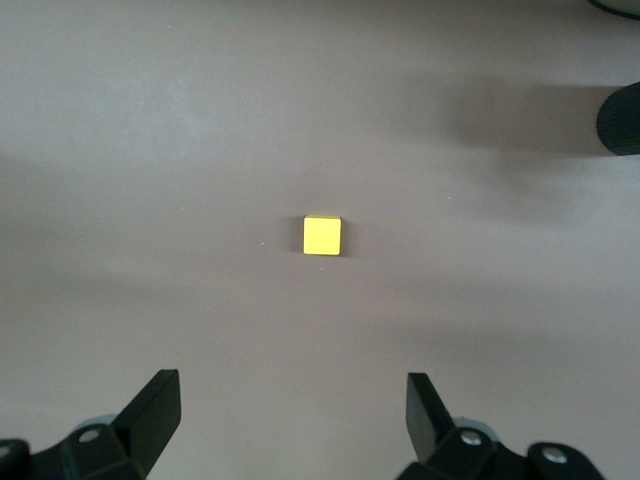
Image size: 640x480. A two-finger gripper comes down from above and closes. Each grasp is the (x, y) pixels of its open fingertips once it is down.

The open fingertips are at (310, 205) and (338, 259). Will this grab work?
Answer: Yes

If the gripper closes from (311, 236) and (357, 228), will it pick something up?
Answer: No

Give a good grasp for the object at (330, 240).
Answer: [[298, 233], [345, 233]]

